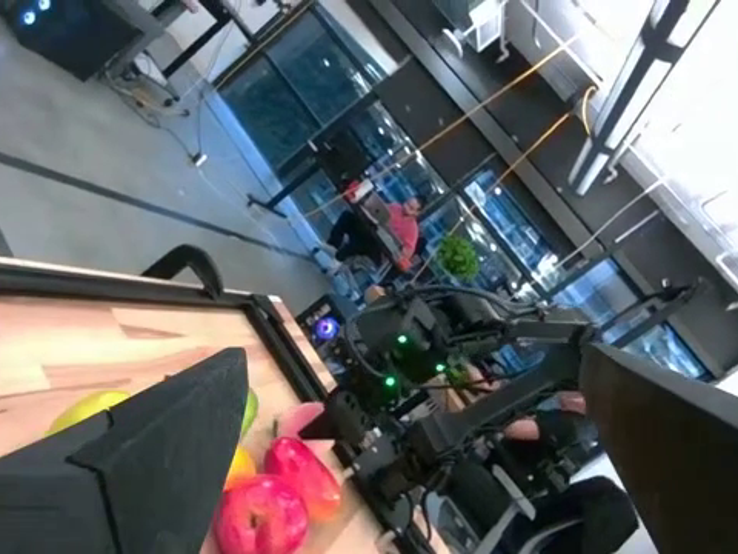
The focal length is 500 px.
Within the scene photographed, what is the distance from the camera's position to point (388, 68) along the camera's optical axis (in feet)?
15.347

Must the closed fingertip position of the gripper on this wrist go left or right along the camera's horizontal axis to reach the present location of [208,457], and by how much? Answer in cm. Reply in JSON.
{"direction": "left", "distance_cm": 3.8}

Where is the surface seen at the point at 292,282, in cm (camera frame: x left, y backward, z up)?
(62.5, -409.9, -4.4)

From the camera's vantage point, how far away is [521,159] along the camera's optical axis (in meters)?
4.520

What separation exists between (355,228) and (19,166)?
254.9 cm

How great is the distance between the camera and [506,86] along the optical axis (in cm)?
452.5

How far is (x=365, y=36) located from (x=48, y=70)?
2.813 metres

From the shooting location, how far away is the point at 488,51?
14.938 feet

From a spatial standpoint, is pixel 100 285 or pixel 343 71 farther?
pixel 343 71

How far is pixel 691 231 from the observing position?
430.2 centimetres

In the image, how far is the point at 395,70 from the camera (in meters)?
4.671

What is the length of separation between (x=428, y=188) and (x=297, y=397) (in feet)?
13.066

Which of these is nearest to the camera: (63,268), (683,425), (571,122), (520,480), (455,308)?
(683,425)

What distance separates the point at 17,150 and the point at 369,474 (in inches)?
86.38

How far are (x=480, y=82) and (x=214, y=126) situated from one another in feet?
8.743

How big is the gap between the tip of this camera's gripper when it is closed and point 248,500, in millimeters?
392

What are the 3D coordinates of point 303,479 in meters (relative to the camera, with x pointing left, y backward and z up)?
(0.071, -0.539, -0.220)

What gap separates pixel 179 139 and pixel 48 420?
13.262 feet

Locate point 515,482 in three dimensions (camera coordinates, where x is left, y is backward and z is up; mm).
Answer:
(-619, -2084, -866)

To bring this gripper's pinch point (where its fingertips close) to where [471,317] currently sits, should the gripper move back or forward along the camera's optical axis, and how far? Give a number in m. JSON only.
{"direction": "forward", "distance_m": 0.467}

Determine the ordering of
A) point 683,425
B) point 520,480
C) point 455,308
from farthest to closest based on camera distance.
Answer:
point 520,480
point 455,308
point 683,425

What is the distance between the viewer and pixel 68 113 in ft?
8.969

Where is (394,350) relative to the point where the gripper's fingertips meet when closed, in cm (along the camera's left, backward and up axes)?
(-1.8, -43.7, -6.0)

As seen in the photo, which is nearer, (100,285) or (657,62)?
(100,285)

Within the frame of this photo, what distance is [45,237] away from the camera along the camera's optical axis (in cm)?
189.9

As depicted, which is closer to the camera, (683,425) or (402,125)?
(683,425)

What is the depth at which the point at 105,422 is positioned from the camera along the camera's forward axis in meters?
0.070
